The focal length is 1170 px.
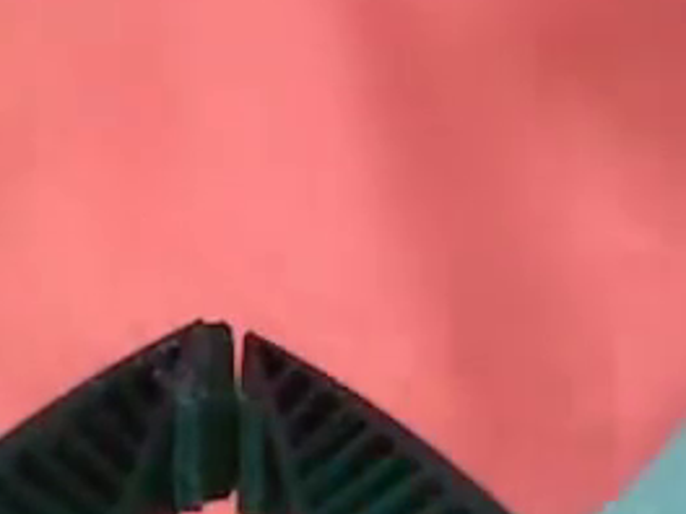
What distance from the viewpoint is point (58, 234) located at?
0.201 metres

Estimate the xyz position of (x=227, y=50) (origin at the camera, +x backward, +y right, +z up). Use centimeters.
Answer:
(-18.6, -1.9, 3.3)

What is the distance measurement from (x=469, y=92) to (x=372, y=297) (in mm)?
41

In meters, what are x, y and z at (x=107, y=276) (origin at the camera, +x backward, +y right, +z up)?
(-0.205, -0.041, -0.003)

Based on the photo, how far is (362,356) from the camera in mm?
213

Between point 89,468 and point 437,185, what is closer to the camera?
point 89,468

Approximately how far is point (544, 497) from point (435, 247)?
5.8 centimetres

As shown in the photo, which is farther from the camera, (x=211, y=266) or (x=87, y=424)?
(x=211, y=266)

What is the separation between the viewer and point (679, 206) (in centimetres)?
20.0

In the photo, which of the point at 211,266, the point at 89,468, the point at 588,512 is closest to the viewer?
the point at 89,468

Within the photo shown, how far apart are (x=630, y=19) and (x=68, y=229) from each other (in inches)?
3.92

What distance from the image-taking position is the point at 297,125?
192 mm

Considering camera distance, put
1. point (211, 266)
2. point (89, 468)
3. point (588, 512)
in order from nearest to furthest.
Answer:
point (89, 468) → point (211, 266) → point (588, 512)

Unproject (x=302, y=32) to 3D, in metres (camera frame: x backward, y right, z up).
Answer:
(-0.185, -0.006, 0.036)

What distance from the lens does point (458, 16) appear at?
0.184 metres

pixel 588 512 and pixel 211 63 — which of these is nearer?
pixel 211 63

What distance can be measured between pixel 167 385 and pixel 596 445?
123 mm

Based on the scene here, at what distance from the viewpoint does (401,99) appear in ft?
0.624

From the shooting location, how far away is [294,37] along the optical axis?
185 mm

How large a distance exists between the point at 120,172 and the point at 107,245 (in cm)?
1.4

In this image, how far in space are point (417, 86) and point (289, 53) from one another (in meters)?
0.021

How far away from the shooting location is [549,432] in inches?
8.71

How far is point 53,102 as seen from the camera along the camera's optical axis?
190 mm
